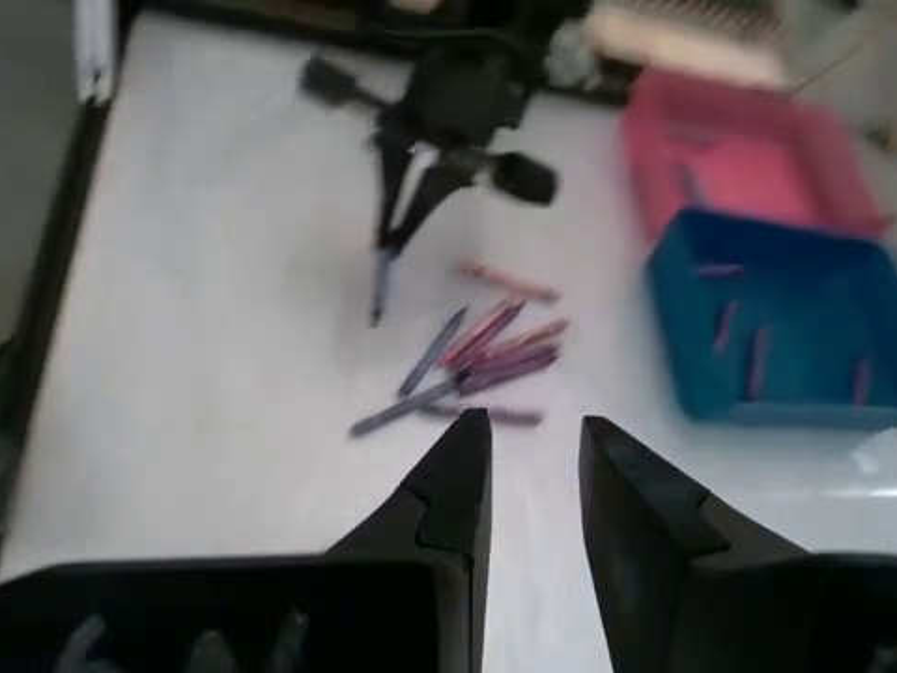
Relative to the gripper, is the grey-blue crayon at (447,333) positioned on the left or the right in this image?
left
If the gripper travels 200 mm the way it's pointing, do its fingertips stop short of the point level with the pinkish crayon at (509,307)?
yes
